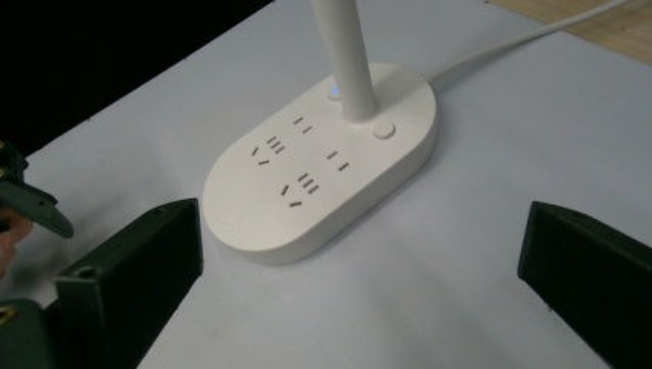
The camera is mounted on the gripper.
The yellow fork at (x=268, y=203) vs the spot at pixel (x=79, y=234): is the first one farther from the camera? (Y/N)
not in frame
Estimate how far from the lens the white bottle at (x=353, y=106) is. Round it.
not in the image
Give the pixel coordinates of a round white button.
(x=382, y=131)
